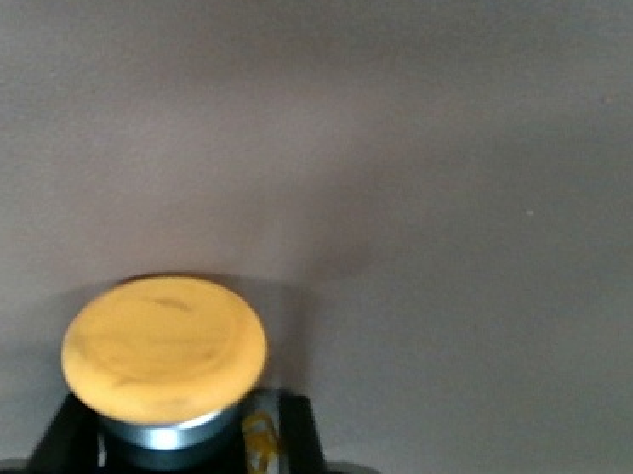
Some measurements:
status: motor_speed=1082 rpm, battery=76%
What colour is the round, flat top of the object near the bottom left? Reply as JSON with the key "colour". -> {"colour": "yellow"}
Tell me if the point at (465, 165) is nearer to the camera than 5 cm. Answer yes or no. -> No
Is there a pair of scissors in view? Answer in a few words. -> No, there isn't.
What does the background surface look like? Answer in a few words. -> A plain grey surface
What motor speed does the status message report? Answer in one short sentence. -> The motor speed is 1082 rpm.
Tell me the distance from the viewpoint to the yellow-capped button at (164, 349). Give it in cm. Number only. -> 12.2
